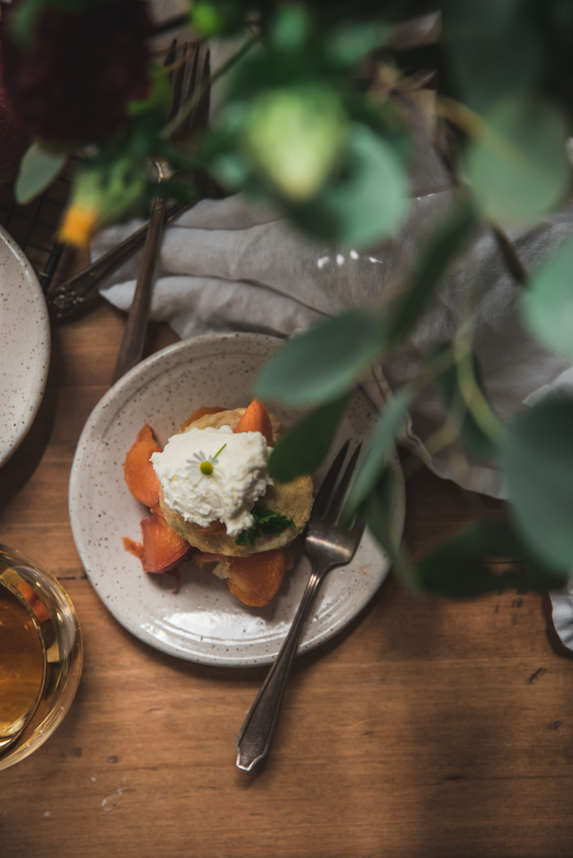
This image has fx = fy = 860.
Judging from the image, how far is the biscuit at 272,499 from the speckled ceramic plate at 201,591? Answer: 7.3cm
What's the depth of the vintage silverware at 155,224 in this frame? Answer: 43.8cm
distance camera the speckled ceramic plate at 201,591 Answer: 44.9cm
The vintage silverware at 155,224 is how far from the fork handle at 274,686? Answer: 24.2cm
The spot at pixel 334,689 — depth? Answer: 44.6cm
